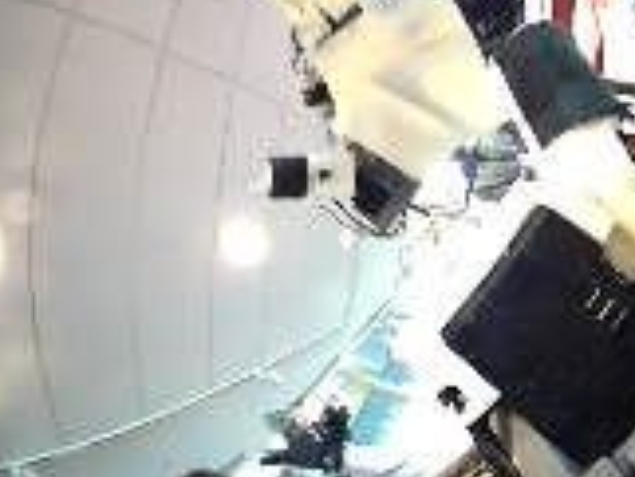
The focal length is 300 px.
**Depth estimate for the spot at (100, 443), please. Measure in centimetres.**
131.9 cm

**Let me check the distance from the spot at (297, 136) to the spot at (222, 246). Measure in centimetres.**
114.0 cm

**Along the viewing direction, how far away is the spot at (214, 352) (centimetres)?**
204.8 cm

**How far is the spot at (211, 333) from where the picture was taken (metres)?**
1.998 m

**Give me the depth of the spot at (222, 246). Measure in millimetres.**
1988 mm

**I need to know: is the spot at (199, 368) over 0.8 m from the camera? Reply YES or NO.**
YES

